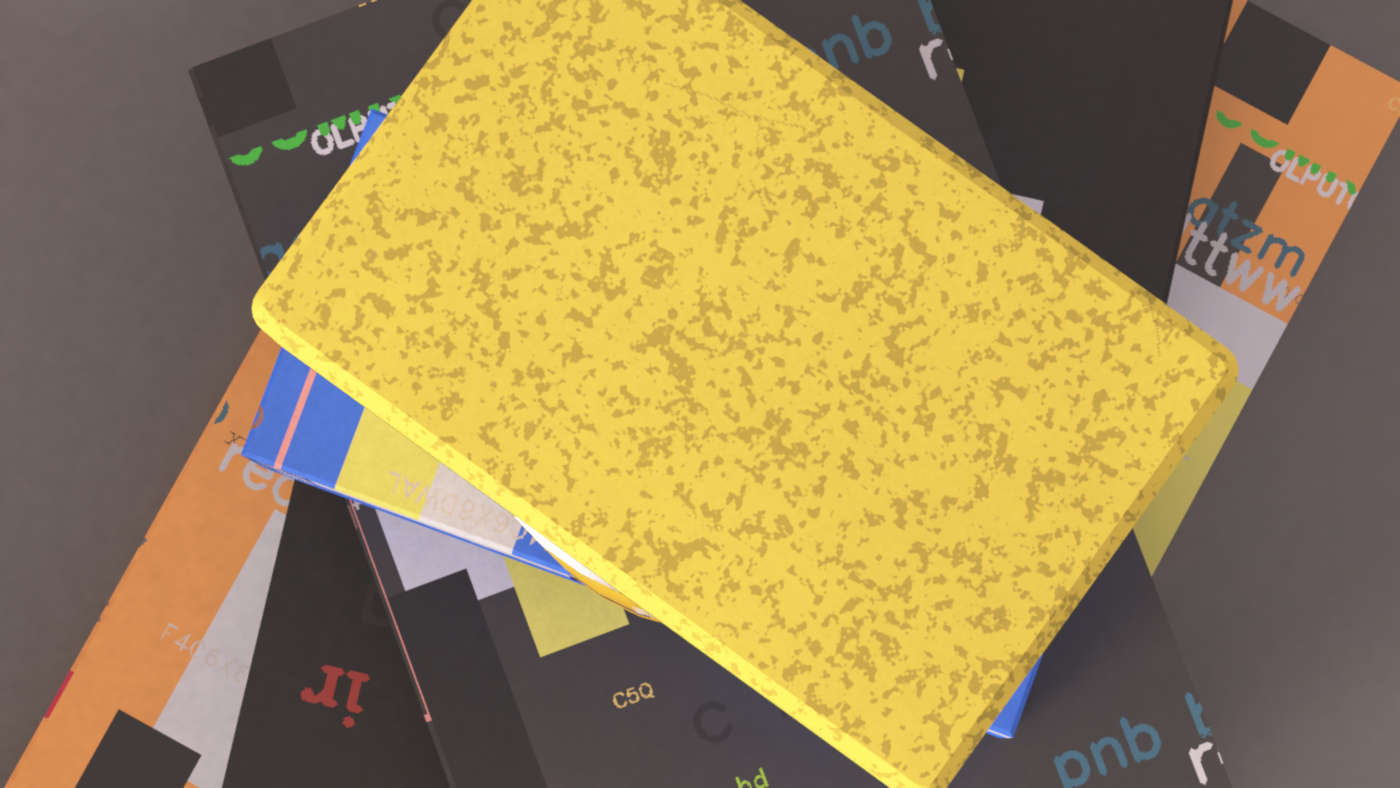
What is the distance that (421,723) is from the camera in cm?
69.1

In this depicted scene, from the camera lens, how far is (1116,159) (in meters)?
0.699

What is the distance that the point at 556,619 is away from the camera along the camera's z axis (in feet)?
2.223

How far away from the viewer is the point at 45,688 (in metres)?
0.720

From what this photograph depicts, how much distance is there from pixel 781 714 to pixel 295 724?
8.7 centimetres

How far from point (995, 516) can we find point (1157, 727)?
180mm

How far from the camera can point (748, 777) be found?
67.5cm

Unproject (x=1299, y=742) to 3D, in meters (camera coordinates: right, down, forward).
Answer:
(0.109, 0.064, 0.718)

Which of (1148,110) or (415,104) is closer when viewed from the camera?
(415,104)

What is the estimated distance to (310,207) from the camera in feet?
2.245

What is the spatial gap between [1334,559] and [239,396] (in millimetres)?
202

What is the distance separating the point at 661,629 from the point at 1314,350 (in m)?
0.137

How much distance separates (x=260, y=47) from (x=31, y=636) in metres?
0.120

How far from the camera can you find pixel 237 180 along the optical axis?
2.246 feet

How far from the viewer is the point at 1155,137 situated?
699 millimetres

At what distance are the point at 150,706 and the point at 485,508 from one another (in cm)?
9.4

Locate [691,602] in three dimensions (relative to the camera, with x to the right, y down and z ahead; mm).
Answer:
(-1, 27, 504)

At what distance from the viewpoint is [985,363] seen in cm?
50.6

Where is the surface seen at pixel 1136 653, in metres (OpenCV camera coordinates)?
(0.075, 0.045, 0.676)

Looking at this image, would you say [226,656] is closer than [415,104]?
No
